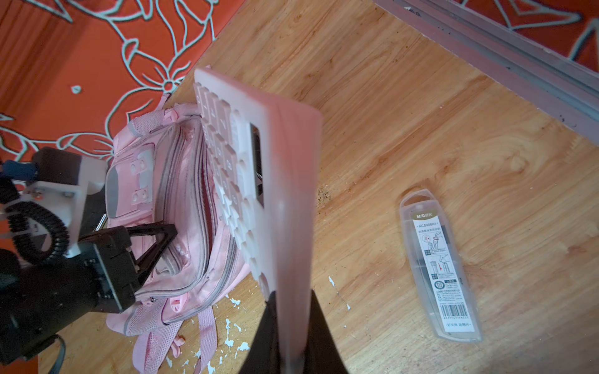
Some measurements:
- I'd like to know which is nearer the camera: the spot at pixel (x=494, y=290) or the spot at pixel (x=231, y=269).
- the spot at pixel (x=494, y=290)
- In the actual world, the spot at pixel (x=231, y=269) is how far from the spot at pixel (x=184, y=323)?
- 0.190 m
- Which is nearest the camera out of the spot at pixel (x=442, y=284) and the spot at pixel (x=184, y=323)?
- the spot at pixel (x=442, y=284)
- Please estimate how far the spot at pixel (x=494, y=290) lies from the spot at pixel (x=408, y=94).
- 0.226 m
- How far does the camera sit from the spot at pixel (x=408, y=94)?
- 0.279 m
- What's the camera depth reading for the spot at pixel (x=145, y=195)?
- 0.388 m
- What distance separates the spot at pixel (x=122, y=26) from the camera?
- 0.417 m
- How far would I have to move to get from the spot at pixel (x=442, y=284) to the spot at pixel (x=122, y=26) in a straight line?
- 0.656 m
